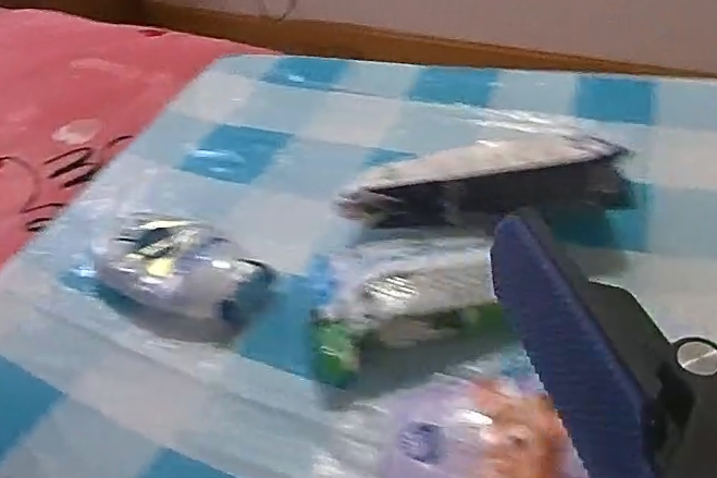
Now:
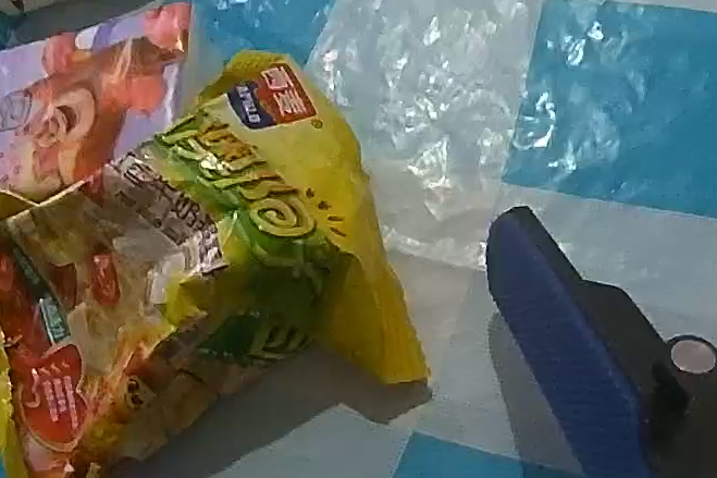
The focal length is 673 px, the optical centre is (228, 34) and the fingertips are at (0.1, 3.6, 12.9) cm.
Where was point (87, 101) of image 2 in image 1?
[530, 434]
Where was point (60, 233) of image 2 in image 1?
out of view
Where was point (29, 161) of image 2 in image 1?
[494, 475]
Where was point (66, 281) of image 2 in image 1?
out of view
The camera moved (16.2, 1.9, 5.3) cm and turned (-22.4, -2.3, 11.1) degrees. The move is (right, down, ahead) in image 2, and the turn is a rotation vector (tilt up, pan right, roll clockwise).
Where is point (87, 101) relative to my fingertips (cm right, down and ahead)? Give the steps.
Match in image 1: (530, 434)
Lens distortion: too large to triangulate
Estimated depth: about 16.1 cm
Right of the camera = (x - centre x) * depth / focal length = (87 - 228) * 16.1 / 673 = -3.4 cm
Down from the camera = (y - centre y) * depth / focal length = (101 - 34) * 16.1 / 673 = 1.6 cm
From the fingertips = (right, down, depth) - fingertips = (-3.4, 1.6, 16.1) - (0.1, 3.6, 12.9) = (-3.5, -2.0, 3.2) cm
Would the fingertips close on that exact spot? no
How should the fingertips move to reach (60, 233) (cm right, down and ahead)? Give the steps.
Match in image 1: out of view, so can't triangulate
Estimated depth: about 13.1 cm
Right of the camera: about -3.5 cm
Down from the camera: about 4.1 cm
From the fingertips = (right, down, depth) - fingertips = (-3.5, 4.1, 13.1) - (0.1, 3.6, 12.9) = (-3.6, 0.5, 0.2) cm
Would the fingertips close on that exact spot? maybe
